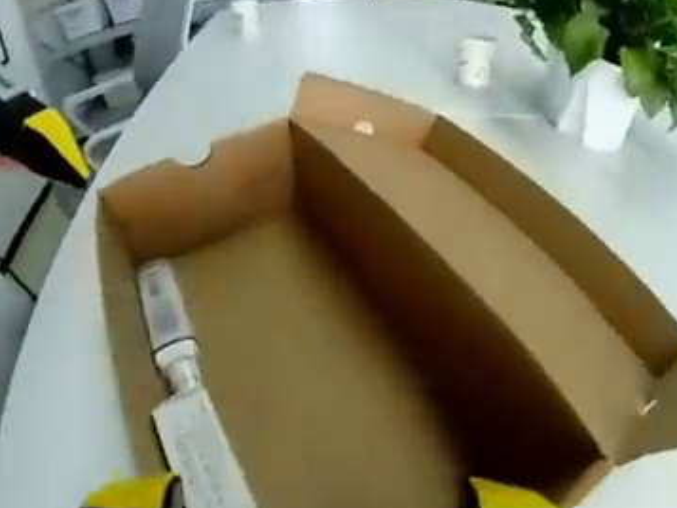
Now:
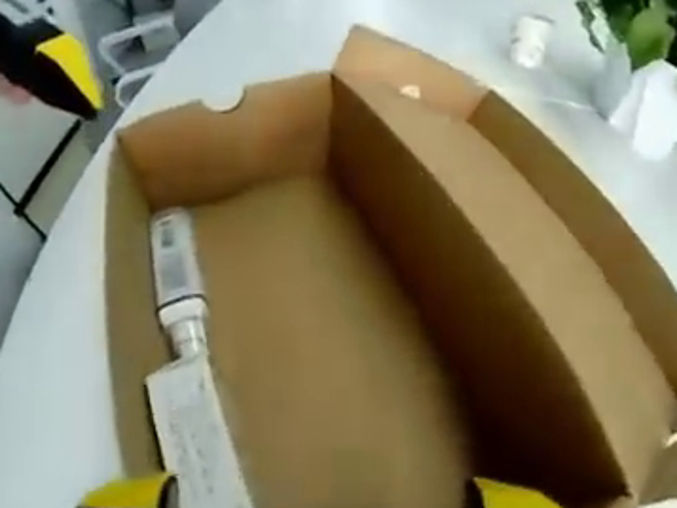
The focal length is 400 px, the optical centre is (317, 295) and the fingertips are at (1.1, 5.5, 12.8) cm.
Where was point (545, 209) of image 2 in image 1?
[503, 221]
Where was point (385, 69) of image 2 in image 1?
[339, 110]
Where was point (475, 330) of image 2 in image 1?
[446, 339]
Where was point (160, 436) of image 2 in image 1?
[169, 459]
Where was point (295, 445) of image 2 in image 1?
[293, 461]
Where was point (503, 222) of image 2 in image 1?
[463, 240]
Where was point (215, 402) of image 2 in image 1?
[217, 426]
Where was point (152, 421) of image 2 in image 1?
[161, 447]
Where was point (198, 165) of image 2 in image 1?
[174, 218]
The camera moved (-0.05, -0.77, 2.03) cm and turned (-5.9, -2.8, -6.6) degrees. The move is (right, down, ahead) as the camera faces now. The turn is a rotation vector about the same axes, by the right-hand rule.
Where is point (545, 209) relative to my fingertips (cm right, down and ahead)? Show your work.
Same point in image 1: (503, 221)
Lens distortion: too large to triangulate
Depth ≈ 25.7 cm
Right of the camera ≈ 16.9 cm
Down from the camera ≈ -6.4 cm
Offset = (right, down, depth) − fingertips = (16.9, -6.4, 25.7) − (1.1, 5.5, 12.8) = (15.8, -11.9, 12.9) cm
Is that point where the fingertips would close? no
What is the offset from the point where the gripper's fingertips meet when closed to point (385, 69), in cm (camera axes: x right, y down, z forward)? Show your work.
Same point in image 1: (339, 110)
Lens distortion: too large to triangulate
Depth ≈ 25.6 cm
Right of the camera ≈ 5.0 cm
Down from the camera ≈ -16.6 cm
Offset = (right, down, depth) − fingertips = (5.0, -16.6, 25.6) − (1.1, 5.5, 12.8) = (3.9, -22.1, 12.8) cm
Is that point where the fingertips would close? no
